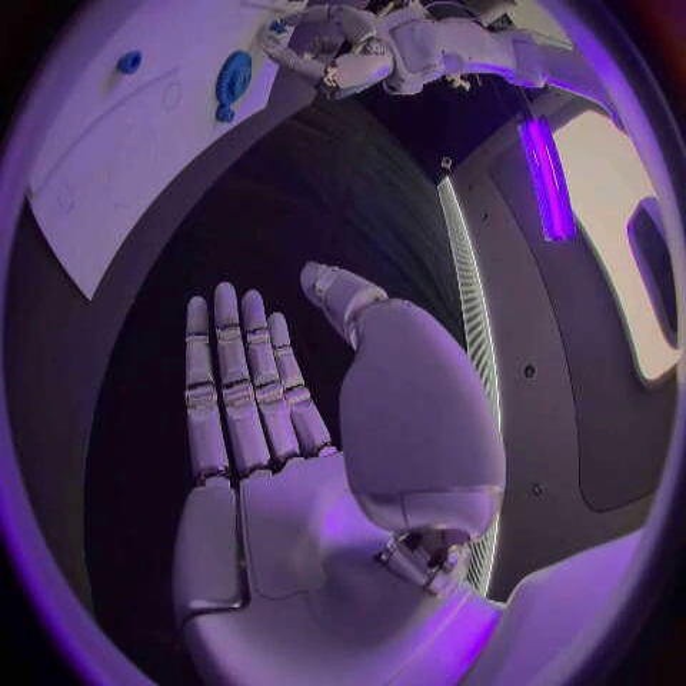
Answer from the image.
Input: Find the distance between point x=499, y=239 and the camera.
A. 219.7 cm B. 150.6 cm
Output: B.
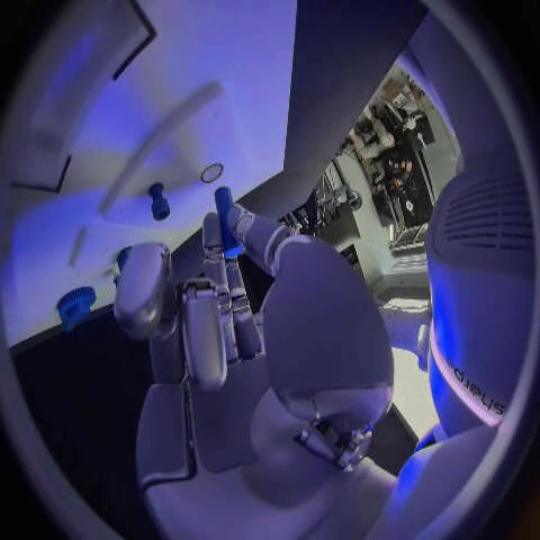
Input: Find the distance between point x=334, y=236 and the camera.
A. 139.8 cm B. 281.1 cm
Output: A.
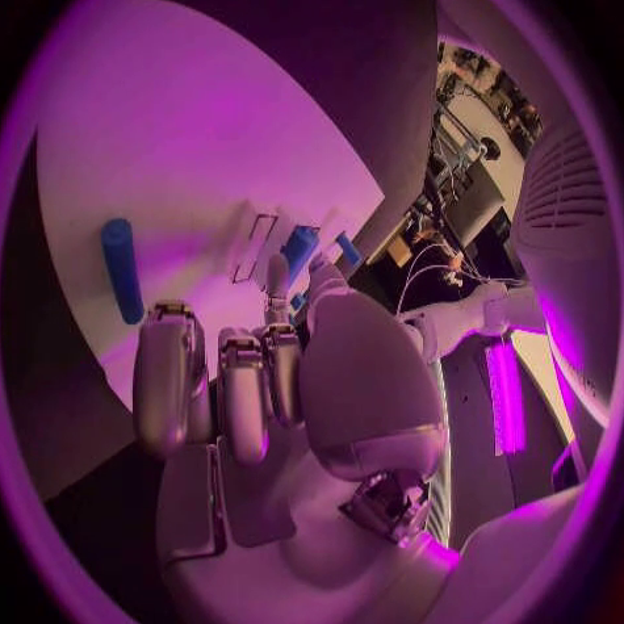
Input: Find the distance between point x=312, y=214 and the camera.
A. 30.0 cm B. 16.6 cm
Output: B.
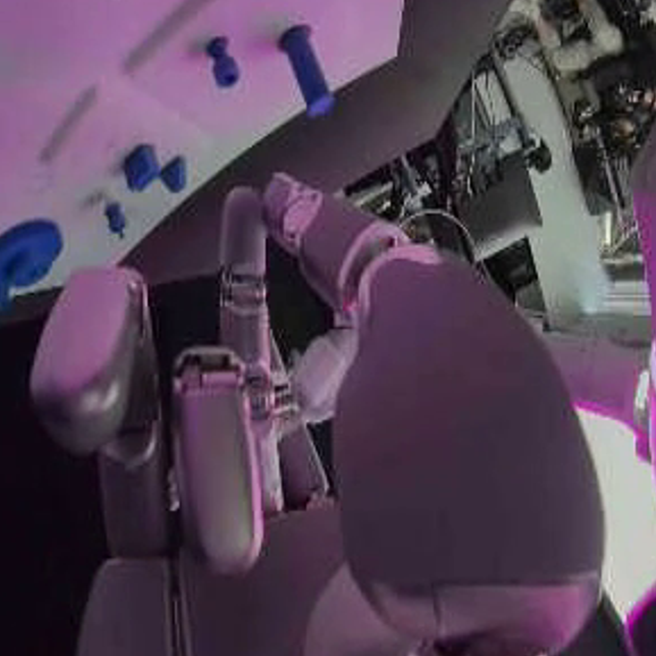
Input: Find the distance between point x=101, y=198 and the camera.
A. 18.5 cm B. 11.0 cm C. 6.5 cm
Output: A.
